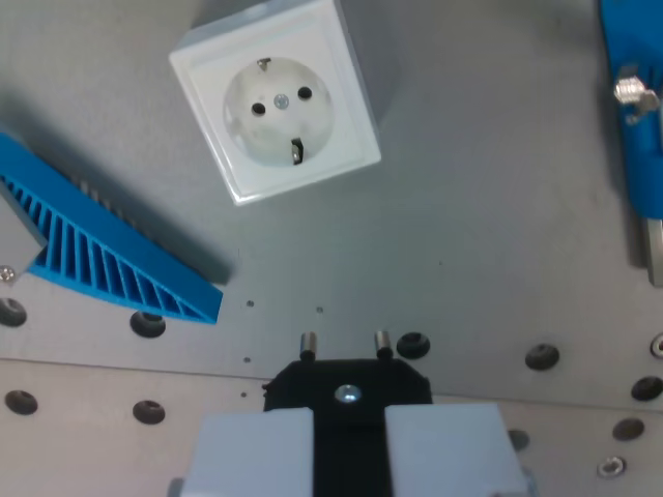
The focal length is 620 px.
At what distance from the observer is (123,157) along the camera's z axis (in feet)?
0.942

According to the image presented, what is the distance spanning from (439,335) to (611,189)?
0.368ft

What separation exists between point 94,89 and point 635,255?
26.8 cm

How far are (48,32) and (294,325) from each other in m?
0.177

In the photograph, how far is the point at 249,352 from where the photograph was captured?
0.340 meters

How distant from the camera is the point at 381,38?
0.265 metres

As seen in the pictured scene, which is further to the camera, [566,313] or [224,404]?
[224,404]

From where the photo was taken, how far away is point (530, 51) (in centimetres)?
26.9

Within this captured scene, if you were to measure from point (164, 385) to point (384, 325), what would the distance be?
127mm

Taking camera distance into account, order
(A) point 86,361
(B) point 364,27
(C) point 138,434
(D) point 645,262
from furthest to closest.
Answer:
(C) point 138,434 > (A) point 86,361 > (D) point 645,262 > (B) point 364,27

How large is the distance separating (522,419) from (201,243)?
0.691ft

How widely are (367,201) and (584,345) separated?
5.82 inches

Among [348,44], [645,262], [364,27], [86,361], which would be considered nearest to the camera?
[348,44]

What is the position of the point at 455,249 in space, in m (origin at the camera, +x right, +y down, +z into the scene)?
(0.060, -0.002, 0.312)

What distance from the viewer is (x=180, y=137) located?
28.3 cm

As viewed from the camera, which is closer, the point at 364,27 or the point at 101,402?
the point at 364,27

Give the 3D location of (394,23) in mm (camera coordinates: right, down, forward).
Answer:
(25, -96, 262)

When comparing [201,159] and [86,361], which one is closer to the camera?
[201,159]

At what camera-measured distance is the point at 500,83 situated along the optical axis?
27.5 centimetres

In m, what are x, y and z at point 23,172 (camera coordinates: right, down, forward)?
(-0.129, -0.034, 0.262)

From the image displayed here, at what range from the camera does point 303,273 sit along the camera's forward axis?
1.041 feet

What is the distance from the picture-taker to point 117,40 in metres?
0.264

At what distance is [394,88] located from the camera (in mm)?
275
